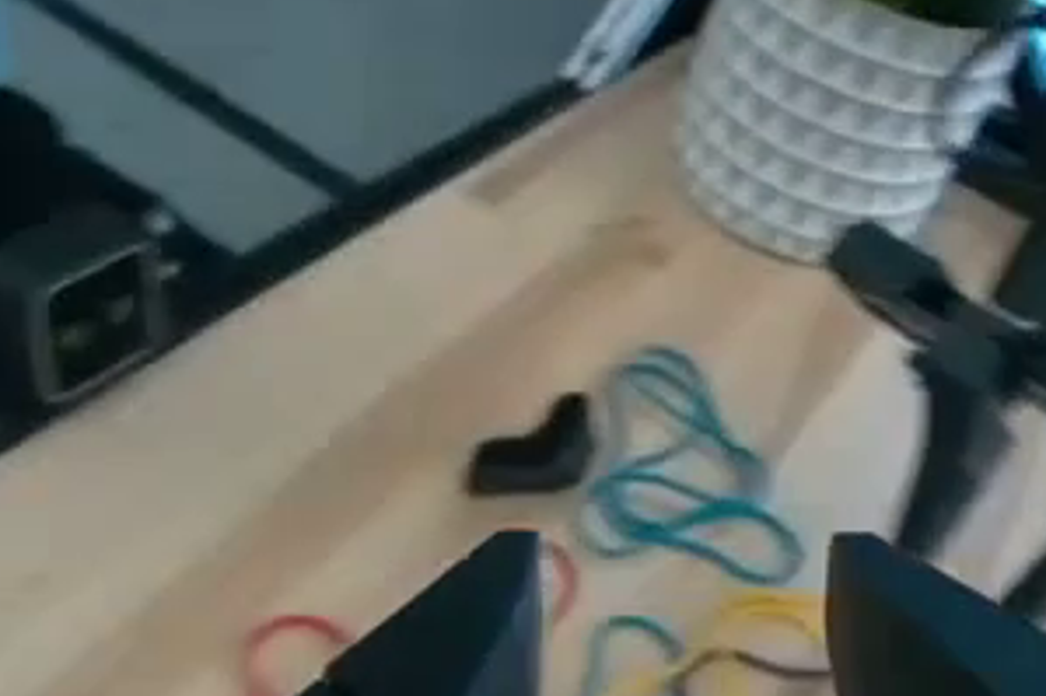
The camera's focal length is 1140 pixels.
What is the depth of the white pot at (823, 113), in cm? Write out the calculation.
Physical size ≈ 12.4 cm
Opposite edges: (696, 50), (948, 171)
Size in the image = √((948 - 696)² + (171 - 50)²) = 280 px
Depth = focal length × physical size / size in the image = 1140 × 12.4 / 280 = 50.5 cm
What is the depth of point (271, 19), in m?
2.119
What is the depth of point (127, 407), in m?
0.365
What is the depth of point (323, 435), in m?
0.379
